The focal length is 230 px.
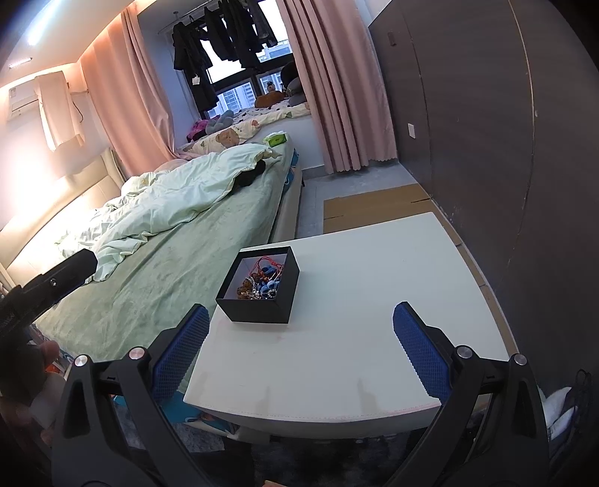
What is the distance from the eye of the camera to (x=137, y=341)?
368 millimetres

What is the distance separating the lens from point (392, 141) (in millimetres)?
1588

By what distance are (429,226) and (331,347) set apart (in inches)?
11.61

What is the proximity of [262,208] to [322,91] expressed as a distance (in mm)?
1166

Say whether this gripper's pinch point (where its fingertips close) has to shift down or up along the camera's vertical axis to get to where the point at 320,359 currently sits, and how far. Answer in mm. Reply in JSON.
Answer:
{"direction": "down", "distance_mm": 119}

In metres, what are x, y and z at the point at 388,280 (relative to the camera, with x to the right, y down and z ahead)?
(0.138, 0.062, 0.339)

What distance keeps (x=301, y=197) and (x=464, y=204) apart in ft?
3.820

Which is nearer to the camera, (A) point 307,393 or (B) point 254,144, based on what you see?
(A) point 307,393

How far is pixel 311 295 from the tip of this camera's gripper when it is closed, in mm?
242

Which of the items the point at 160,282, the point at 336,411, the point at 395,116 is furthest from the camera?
the point at 395,116

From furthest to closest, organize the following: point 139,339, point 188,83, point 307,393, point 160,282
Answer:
point 188,83 > point 160,282 > point 139,339 > point 307,393

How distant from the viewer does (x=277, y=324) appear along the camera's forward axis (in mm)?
336

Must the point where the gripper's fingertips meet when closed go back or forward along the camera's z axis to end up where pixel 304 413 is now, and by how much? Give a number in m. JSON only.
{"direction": "forward", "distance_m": 0.084}

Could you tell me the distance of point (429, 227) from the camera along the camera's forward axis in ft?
1.299

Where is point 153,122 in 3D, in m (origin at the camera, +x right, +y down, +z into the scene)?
(-1.279, -1.018, 1.508)

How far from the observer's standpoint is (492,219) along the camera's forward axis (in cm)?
61.6

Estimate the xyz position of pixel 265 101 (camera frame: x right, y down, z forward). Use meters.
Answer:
(-0.363, -1.453, 2.089)

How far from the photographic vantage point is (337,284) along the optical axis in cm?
36.7

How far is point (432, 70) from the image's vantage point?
681mm

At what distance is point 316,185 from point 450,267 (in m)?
1.583

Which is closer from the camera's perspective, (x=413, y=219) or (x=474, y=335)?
(x=474, y=335)

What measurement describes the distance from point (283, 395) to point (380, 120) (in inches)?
69.80

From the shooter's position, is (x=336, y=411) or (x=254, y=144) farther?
(x=254, y=144)

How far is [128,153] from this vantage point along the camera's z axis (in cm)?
175.9

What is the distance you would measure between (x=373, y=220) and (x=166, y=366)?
49.56 inches

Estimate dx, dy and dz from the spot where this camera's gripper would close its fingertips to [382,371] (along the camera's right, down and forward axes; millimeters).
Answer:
(96, 120, 101)

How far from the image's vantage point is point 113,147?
67.36 inches
